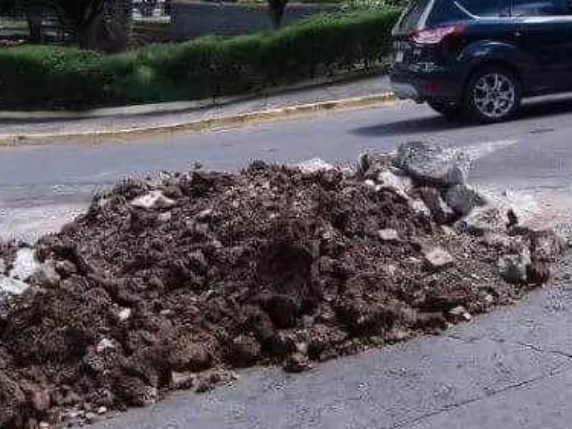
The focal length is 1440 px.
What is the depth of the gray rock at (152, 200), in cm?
952.3
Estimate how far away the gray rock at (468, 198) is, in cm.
978.1
